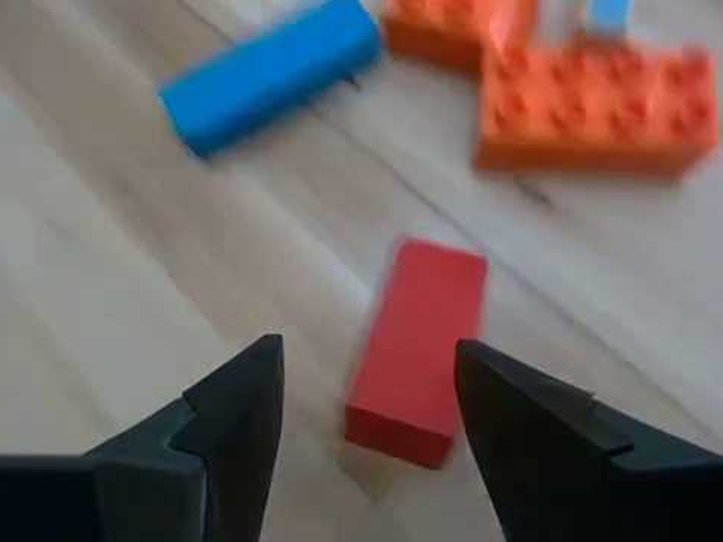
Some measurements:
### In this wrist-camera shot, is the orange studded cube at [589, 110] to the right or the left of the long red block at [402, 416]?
right

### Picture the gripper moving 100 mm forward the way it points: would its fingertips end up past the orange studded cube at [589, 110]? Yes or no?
yes

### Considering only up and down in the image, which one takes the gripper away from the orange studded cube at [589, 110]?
down

